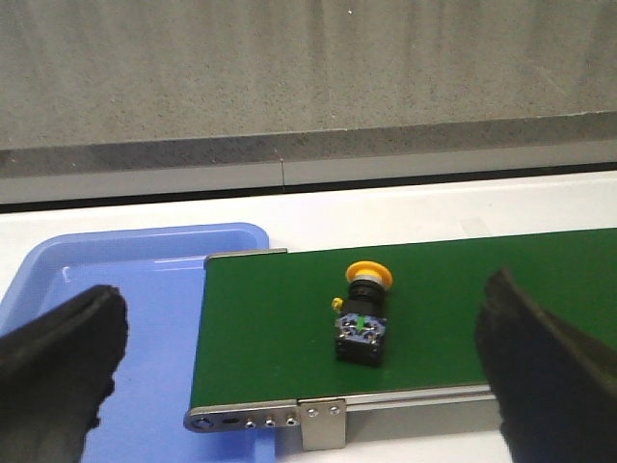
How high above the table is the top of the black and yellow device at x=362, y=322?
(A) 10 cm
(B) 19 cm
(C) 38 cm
A
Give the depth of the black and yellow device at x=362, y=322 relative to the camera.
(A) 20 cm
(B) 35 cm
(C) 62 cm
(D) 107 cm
B
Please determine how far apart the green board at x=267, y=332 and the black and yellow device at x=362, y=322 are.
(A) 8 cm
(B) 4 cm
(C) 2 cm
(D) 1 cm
A
